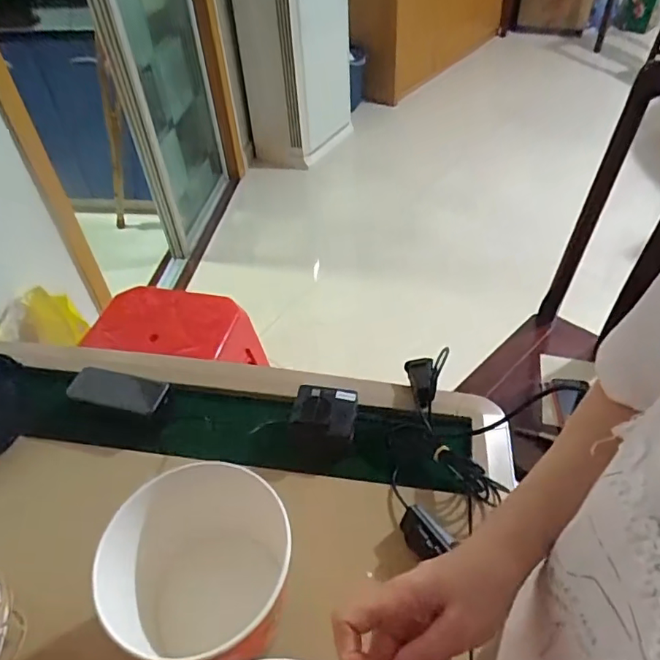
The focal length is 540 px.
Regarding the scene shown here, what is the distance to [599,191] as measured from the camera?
1.100m

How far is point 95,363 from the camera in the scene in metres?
0.795

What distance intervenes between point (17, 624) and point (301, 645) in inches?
11.20

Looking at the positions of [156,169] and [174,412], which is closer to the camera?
[174,412]

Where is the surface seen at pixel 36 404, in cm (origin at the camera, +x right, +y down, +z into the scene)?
(-39.1, 9.9, 71.5)

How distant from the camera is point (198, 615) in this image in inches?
21.17

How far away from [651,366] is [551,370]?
857 millimetres

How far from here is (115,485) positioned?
2.125 ft

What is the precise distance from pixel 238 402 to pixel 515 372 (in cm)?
68.0

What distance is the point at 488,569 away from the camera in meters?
0.329

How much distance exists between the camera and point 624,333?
1.284ft

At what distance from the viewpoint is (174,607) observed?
0.532 m

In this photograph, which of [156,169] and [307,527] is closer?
[307,527]

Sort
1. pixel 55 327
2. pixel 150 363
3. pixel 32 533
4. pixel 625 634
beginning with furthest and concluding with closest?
pixel 55 327 > pixel 150 363 > pixel 32 533 > pixel 625 634

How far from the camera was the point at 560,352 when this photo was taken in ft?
3.960

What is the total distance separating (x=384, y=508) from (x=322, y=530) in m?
0.075

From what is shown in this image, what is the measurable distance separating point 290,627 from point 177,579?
12.4 cm

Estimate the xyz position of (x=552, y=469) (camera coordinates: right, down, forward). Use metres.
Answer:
(0.157, 0.098, 0.378)

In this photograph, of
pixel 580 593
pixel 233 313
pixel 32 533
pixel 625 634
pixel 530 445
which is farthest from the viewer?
pixel 233 313

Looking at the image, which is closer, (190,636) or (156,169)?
(190,636)

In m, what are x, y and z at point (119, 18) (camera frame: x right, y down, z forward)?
(-0.739, -1.092, 1.882)

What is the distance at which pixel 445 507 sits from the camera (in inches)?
23.98

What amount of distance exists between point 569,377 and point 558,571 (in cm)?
92.2
